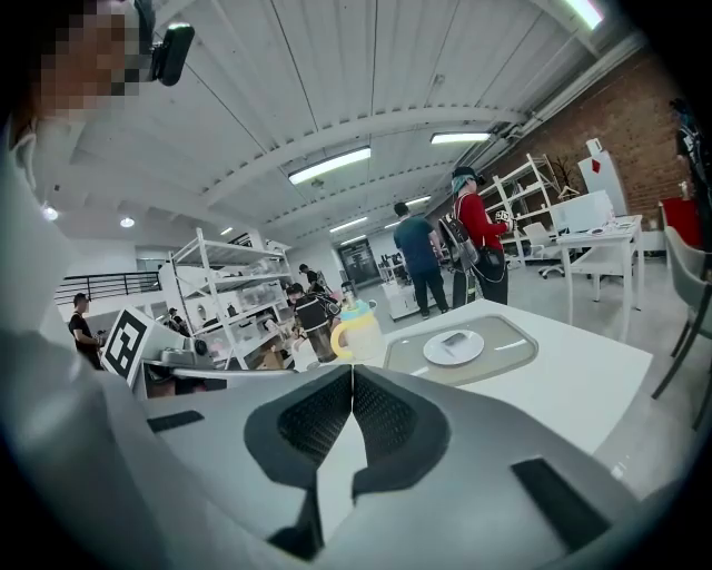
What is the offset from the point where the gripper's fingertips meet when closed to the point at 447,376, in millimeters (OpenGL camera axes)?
(204, -148, -195)

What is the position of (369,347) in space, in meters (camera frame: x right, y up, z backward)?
(0.047, -0.203, -0.495)

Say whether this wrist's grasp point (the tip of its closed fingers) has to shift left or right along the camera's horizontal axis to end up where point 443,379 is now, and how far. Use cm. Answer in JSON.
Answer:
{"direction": "right", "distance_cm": 19.4}

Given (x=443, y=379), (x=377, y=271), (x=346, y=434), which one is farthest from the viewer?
(x=377, y=271)

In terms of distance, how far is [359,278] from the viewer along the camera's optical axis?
16.711 feet

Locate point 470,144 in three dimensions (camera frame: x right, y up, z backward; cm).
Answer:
(239.3, 286.0, -248.1)

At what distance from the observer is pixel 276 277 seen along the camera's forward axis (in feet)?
8.690

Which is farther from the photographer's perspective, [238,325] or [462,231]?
[238,325]

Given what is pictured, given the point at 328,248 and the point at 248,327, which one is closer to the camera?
the point at 248,327

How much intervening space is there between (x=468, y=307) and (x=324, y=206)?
4104 millimetres

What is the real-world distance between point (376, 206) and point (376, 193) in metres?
0.870

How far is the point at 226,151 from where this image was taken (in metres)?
1.425

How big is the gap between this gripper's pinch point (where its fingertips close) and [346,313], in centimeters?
41.1

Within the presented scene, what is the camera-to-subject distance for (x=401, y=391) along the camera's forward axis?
0.071m

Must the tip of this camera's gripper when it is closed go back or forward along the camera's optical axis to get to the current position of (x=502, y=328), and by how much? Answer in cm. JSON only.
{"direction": "forward", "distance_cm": 25.1}

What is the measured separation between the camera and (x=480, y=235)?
987mm

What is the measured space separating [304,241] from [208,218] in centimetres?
303.5

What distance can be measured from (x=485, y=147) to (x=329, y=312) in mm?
4263

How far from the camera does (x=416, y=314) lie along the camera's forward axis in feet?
8.699

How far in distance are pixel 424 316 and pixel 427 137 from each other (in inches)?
123.05

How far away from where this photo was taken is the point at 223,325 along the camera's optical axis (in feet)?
4.556

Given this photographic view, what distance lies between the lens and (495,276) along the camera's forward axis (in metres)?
0.994

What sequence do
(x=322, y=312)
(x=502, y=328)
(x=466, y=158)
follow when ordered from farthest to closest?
(x=466, y=158) > (x=322, y=312) > (x=502, y=328)

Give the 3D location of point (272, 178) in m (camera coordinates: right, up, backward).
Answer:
(-1.351, 1.692, -2.335)

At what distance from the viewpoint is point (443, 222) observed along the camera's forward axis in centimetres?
115.4

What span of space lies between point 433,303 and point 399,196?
3.670 metres
